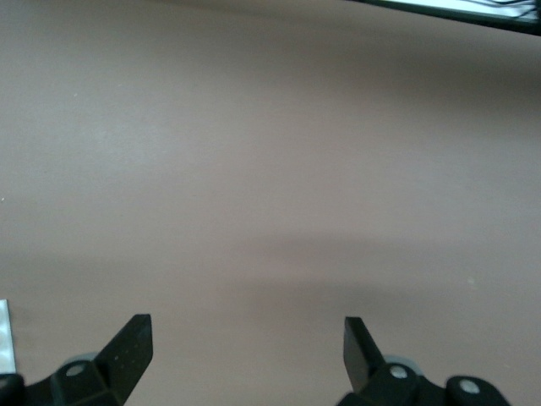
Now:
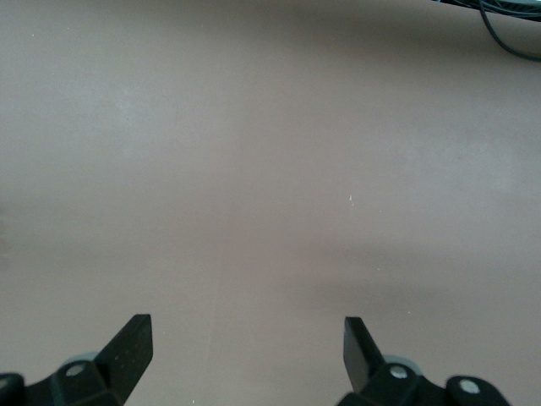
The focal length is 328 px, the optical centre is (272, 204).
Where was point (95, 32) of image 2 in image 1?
[154, 87]
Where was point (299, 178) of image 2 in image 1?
[411, 258]
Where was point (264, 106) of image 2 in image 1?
[366, 172]
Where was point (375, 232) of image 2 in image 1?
[503, 319]
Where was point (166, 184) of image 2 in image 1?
[246, 274]
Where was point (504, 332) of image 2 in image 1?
out of view
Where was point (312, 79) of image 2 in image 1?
[422, 137]
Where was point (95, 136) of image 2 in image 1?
[154, 217]
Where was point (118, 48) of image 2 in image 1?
[184, 106]
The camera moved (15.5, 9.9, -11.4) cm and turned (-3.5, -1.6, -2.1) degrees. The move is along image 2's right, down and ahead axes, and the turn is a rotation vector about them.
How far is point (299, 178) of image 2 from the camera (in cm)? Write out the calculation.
In image 1: (411, 258)
Lens distortion: small
With the camera's turn undone = (411, 258) rotated by (3.5, 1.6, 2.1) degrees = (419, 243)
Parallax in x = 419 - 299 = 120 px
Pixels from centre = 419 - 272 = 147 px
Depth = (focal length * move right - pixels from centre * move ahead) / parallax = (328 * 15.5 - 147 * (-11.4)) / 120 = (5084 - (-1675.8)) / 120 = 6759.8 / 120 = 56.3 cm
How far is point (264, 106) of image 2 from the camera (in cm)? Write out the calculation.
In image 1: (366, 172)
Lens distortion: small
With the camera's turn undone = (366, 172) rotated by (3.5, 1.6, 2.1) degrees = (378, 155)
Parallax in x = 378 - 264 = 114 px
Pixels from centre = 378 - 272 = 106 px
Depth = (focal length * move right - pixels from centre * move ahead) / parallax = (328 * 15.5 - 106 * (-11.4)) / 114 = (5084 - (-1208.4)) / 114 = 6292.4 / 114 = 55.2 cm
